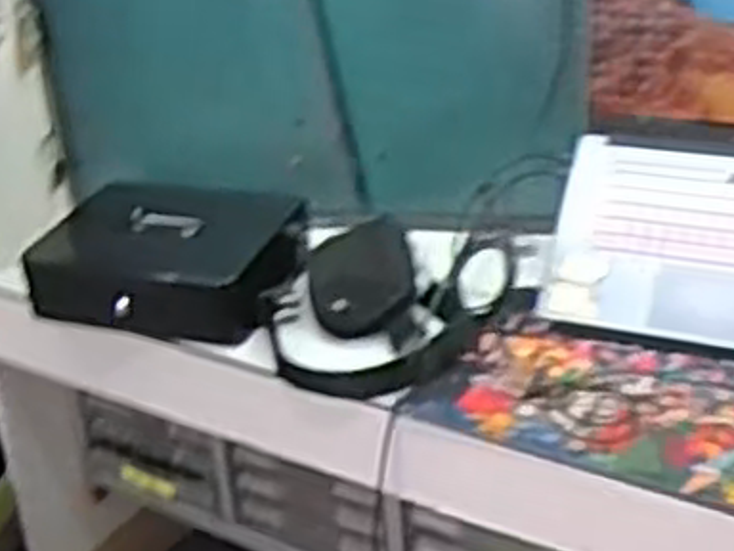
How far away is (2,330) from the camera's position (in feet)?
5.479

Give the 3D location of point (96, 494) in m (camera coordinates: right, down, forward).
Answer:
(-0.400, 0.324, 1.884)

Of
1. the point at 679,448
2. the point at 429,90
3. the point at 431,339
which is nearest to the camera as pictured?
the point at 679,448

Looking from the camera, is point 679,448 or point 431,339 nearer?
point 679,448

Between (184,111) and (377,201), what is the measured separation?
288 mm

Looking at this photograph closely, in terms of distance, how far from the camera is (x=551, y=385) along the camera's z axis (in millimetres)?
1350

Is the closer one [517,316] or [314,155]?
[517,316]

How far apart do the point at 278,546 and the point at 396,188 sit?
1.730 feet

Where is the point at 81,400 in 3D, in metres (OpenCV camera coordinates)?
(-0.404, 0.178, 1.793)

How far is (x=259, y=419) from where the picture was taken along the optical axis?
1.638 m

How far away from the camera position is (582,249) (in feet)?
4.780

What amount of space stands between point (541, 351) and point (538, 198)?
20.0 cm

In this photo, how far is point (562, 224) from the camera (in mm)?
1487

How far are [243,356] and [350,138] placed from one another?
0.349 metres

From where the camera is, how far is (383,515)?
1.577 m

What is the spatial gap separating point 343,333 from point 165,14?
1.627 ft

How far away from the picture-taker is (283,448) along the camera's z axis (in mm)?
1616

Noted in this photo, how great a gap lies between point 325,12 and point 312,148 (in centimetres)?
20.0

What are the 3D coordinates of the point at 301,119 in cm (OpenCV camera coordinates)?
(-8.7, -20.5, 168.0)

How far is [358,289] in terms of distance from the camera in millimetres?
1519

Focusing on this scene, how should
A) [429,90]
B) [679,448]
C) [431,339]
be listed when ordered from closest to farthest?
1. [679,448]
2. [431,339]
3. [429,90]

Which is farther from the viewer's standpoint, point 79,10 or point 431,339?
point 79,10

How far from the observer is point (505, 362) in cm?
140.7
